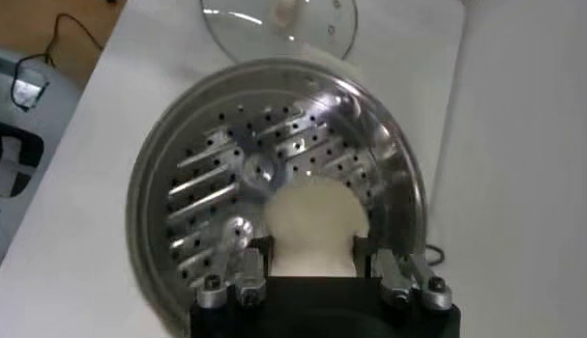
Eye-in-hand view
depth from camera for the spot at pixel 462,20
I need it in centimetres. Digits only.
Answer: 68.4
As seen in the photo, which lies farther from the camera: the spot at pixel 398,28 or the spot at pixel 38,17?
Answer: spot at pixel 38,17
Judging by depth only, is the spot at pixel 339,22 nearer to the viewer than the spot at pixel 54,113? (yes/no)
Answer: yes
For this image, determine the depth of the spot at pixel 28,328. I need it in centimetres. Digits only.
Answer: 42.2
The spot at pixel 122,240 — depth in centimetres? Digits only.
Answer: 46.3
